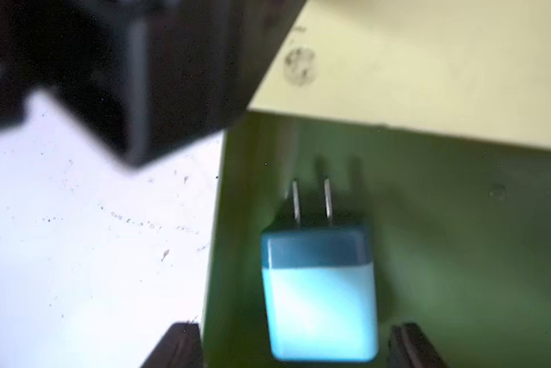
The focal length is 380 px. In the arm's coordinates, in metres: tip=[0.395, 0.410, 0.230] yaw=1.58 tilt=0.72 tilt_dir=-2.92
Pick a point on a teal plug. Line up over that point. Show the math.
Teal plug: at (319, 296)
Where the gripper would land: (328, 310)
Offset right in the image ≈ -0.003 m
Offset up in the image ≈ 0.004 m
Image right, in the arm's axes = (cos(yaw), sin(yaw)) = (cos(1.58), sin(1.58)) = (-0.009, 1.000)
Image up, in the arm's axes = (-sin(yaw), cos(yaw)) = (-1.000, -0.009)
Move = offset right × image right + offset up × image up = -0.003 × (-0.009, 1.000) + 0.004 × (-1.000, -0.009) = (-0.004, -0.003) m
Target = tip + move = (0.395, 0.410) + (-0.004, -0.003) = (0.391, 0.407) m
Length of the move = √((-0.004)² + (-0.003)²) = 0.005 m
Already lined up (within 0.02 m)? 0.005 < 0.02, so yes
